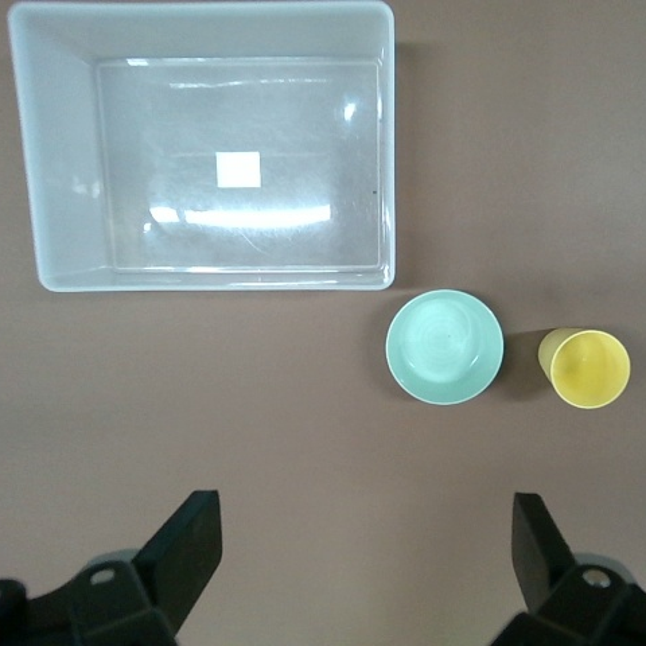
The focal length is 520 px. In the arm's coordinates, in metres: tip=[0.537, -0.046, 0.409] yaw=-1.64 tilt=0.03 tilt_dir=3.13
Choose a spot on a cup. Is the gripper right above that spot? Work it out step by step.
Cup: at (584, 362)
Where the gripper would land: (388, 344)
Error right in the picture ≈ 0.210 m
Error up in the picture ≈ -0.026 m
Picture right, in the arm's axes = (cos(yaw), sin(yaw)) = (cos(-1.64), sin(-1.64)) = (-0.069, -0.998)
Picture up, in the arm's axes = (-sin(yaw), cos(yaw)) = (0.998, -0.069)
Move = error right * picture right + error up * picture up = 0.210 * (-0.069, -0.998) + (-0.026) * (0.998, -0.069) = (-0.040, -0.208) m
Target = tip + move = (0.537, -0.046) + (-0.040, -0.208) = (0.497, -0.254) m
Distance to move = sqrt((-0.040)^2 + (-0.208)^2) = 0.212 m
Lined up (within 0.02 m)? 0.212 >= 0.02, so no
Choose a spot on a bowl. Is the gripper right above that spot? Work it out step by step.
Bowl: at (443, 342)
Where the gripper would land: (388, 344)
Error right in the picture ≈ 0.059 m
Error up in the picture ≈ -0.003 m
Picture right, in the arm's axes = (cos(yaw), sin(yaw)) = (cos(-1.64), sin(-1.64)) = (-0.069, -0.998)
Picture up, in the arm's axes = (-sin(yaw), cos(yaw)) = (0.998, -0.069)
Move = error right * picture right + error up * picture up = 0.059 * (-0.069, -0.998) + (-0.003) * (0.998, -0.069) = (-0.007, -0.059) m
Target = tip + move = (0.537, -0.046) + (-0.007, -0.059) = (0.530, -0.105) m
Distance to move = sqrt((-0.007)^2 + (-0.059)^2) = 0.059 m
Lined up (within 0.02 m)? 0.059 >= 0.02, so no
